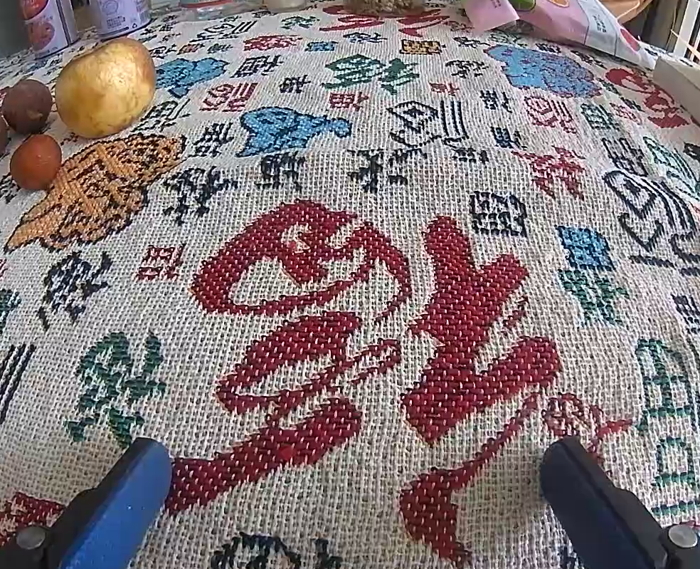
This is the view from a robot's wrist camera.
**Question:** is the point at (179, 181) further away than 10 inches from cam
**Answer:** no

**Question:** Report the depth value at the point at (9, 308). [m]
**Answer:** 0.141

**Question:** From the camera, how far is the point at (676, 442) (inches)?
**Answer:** 4.0

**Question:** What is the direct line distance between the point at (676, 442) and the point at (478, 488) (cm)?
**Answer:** 7.0

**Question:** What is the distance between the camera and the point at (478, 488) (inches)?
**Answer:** 4.0

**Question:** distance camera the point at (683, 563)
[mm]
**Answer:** 46

